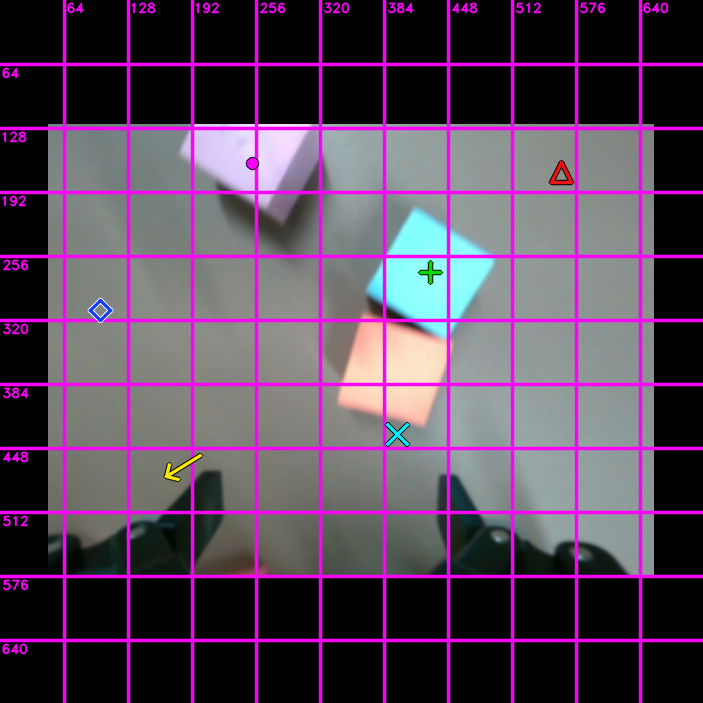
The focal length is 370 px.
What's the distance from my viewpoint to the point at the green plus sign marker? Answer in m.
0.232 m

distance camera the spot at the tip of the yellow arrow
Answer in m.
0.324 m

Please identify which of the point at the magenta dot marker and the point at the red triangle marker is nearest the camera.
the point at the magenta dot marker

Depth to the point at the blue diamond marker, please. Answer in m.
0.299 m

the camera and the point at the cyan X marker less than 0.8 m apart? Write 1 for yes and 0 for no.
1

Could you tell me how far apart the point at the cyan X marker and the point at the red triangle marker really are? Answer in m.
0.241 m

